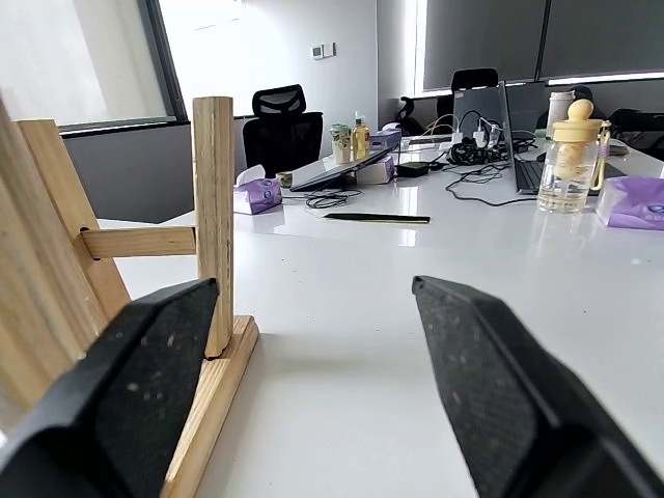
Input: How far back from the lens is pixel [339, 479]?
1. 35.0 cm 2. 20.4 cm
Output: 2
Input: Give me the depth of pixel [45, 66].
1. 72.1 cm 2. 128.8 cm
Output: 2
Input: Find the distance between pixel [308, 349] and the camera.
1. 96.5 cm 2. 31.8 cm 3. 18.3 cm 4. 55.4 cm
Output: 2
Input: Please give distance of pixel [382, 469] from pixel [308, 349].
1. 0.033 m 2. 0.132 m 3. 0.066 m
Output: 2
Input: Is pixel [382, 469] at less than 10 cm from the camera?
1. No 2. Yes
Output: 1
